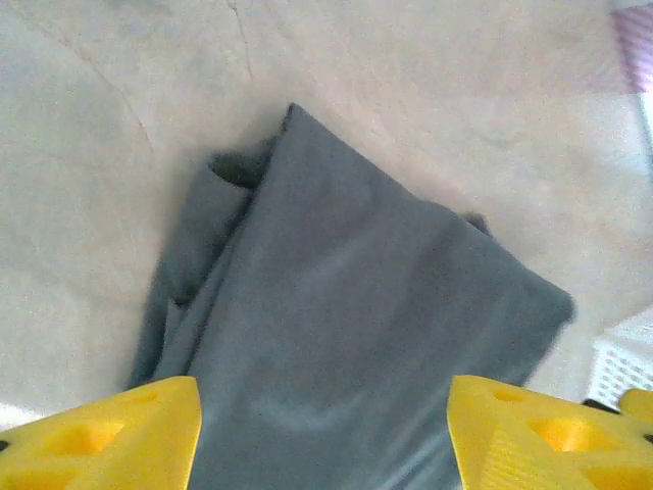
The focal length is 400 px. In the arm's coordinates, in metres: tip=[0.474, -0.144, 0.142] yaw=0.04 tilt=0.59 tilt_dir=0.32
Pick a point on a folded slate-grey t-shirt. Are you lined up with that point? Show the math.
Folded slate-grey t-shirt: pixel (347, 337)
Going straight down, the gripper lands at: (189, 263)
Gap right in the picture ~ 0.073 m
Gap up in the picture ~ -0.050 m
Picture right, in the arm's axes = (cos(yaw), sin(yaw)) = (cos(0.04), sin(0.04)) = (0.999, 0.040)
Picture up, in the arm's axes = (-sin(yaw), cos(yaw)) = (-0.040, 0.999)
Move = gap right * picture right + gap up * picture up = 0.073 * (0.999, 0.040) + (-0.050) * (-0.040, 0.999) = (0.075, -0.047) m
Target = tip + move = (0.474, -0.144) + (0.075, -0.047) = (0.549, -0.191) m
Length of the move = sqrt(0.075**2 + (-0.047)**2) = 0.089 m
Lined up (within 0.02 m)? 0.089 >= 0.02, so no
